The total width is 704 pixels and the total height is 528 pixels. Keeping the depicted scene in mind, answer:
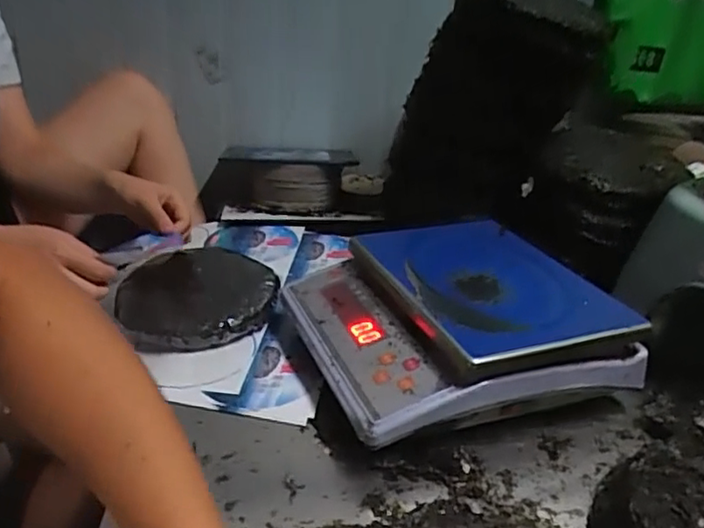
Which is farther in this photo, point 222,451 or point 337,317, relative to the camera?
point 337,317

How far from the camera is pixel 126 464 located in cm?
32.6

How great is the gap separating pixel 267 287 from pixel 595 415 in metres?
0.393

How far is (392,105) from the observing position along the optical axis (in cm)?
85.7

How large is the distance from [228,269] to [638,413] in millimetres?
502

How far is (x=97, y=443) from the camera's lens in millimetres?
330

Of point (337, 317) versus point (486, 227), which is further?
point (486, 227)

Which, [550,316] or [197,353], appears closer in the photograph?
[550,316]

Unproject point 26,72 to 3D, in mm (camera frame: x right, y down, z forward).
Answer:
(-660, -388, 1209)

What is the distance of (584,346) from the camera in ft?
1.940

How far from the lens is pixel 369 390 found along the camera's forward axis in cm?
57.8

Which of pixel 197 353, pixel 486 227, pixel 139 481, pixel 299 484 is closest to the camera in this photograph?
pixel 139 481

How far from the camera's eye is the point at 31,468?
3.523 ft

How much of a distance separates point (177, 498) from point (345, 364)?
0.308 metres

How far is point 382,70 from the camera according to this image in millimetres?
684

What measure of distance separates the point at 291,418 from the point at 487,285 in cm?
24.8

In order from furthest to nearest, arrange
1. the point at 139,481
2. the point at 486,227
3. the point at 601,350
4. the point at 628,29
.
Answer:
the point at 628,29 → the point at 486,227 → the point at 601,350 → the point at 139,481

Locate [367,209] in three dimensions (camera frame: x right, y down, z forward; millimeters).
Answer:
(24, -88, 992)

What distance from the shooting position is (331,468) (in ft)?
1.852

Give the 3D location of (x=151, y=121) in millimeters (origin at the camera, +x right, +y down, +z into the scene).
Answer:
(-345, -245, 1040)

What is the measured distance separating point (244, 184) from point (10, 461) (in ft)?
2.133

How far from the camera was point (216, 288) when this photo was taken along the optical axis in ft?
2.513

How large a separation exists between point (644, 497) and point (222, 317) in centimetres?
45.6
